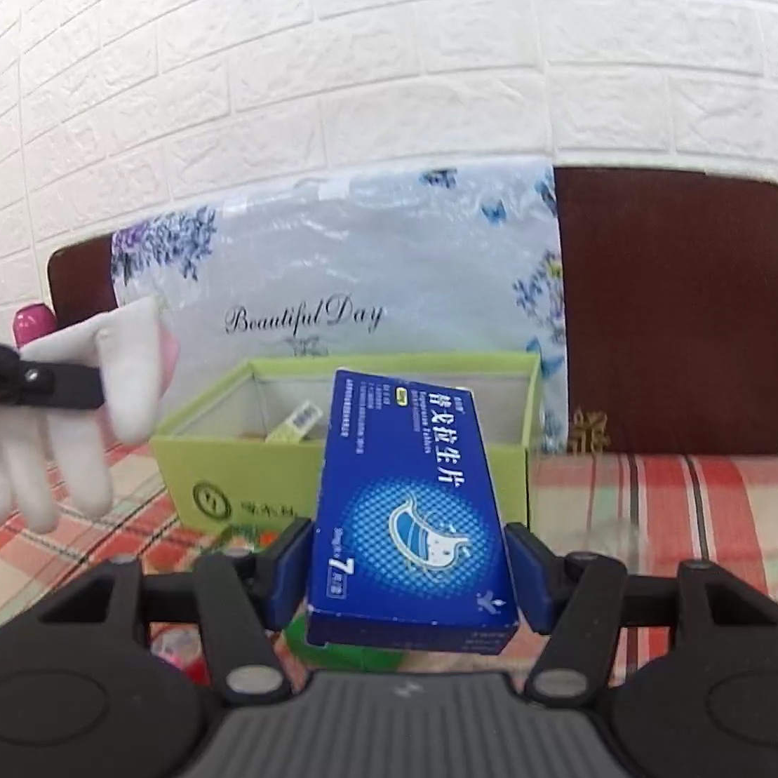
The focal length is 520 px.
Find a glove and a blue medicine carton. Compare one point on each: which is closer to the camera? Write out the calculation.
Glove: pixel (126, 342), depth ≈ 19.3 cm
Blue medicine carton: pixel (407, 551), depth ≈ 12.2 cm
Compare the depths: 12.2 < 19.3
Closer to the camera: blue medicine carton
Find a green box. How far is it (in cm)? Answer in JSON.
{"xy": [224, 479], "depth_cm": 35.6}
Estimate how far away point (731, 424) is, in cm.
39.2
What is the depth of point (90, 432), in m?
0.18
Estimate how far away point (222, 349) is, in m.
0.52
